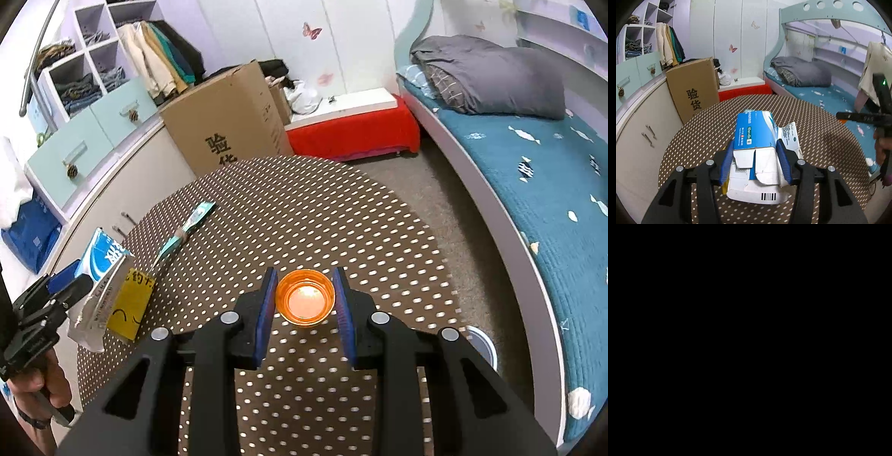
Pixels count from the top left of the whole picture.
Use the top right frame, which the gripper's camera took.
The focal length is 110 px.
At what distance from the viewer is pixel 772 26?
1.240 m

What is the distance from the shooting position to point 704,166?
0.071 m

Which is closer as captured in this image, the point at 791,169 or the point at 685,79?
the point at 791,169

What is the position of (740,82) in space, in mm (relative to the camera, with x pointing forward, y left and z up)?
(1490, 204, 482)

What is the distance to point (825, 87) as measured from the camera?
4.450 ft

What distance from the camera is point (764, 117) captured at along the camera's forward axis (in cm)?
14.3

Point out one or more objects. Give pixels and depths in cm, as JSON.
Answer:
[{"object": "tall cardboard box", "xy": [693, 90], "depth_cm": 82.0}, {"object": "brown dotted table", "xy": [814, 129], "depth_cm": 27.2}]

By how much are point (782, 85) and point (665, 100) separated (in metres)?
1.312

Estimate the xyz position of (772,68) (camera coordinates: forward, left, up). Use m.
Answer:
(1.554, -0.288, 0.740)

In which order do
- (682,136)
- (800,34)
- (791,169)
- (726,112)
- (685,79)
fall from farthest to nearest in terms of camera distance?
(800,34), (685,79), (726,112), (682,136), (791,169)

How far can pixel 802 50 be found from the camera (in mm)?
1641

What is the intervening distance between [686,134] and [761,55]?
5.409 feet

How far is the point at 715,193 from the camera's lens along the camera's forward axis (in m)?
0.144

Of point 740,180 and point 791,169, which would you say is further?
point 740,180

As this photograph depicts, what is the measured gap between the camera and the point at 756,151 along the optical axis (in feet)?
0.362

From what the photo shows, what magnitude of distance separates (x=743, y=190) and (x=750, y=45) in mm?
1720

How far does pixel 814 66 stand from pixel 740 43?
113.0cm

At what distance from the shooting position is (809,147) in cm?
22.3
